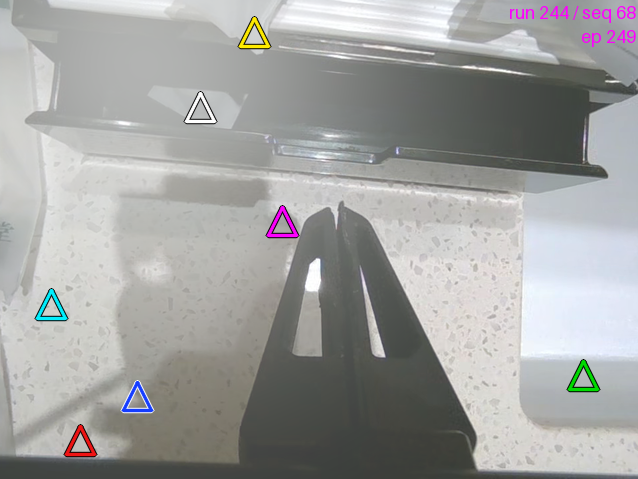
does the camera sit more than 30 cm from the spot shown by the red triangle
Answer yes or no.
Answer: No
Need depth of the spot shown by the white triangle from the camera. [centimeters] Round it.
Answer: 19 cm
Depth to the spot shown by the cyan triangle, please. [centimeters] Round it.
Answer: 19 cm
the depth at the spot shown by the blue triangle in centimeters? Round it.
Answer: 19 cm
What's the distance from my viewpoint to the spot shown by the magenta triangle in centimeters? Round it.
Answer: 21 cm
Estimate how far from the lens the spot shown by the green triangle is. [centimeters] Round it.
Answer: 33 cm
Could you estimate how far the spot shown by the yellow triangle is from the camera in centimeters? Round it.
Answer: 13 cm
